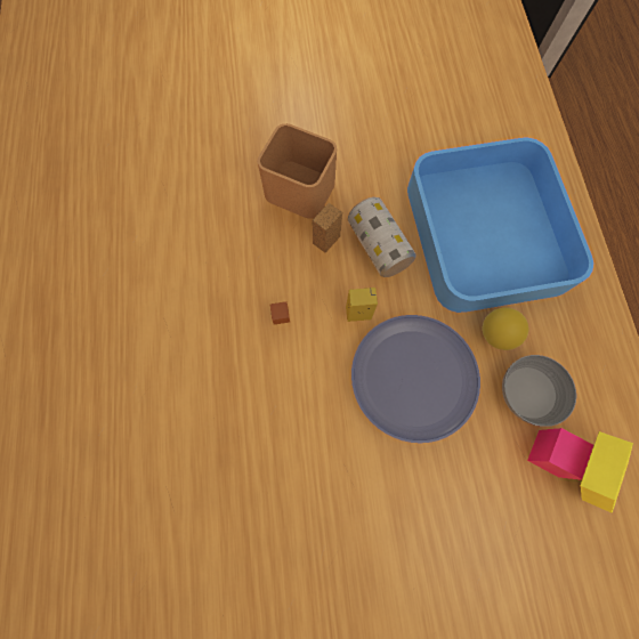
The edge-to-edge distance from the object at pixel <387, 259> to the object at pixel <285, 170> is 2.1 inches.
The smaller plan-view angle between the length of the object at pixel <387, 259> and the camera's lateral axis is 63 deg.
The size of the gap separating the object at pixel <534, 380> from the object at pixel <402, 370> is 1.2 inches.
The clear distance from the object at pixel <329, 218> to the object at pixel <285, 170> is 1.1 inches.
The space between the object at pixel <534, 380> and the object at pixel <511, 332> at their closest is 0.7 inches.
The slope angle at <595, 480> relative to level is 32 deg.
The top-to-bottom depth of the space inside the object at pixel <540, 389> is 1.3 inches.
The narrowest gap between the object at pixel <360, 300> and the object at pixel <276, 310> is 3.7 inches.
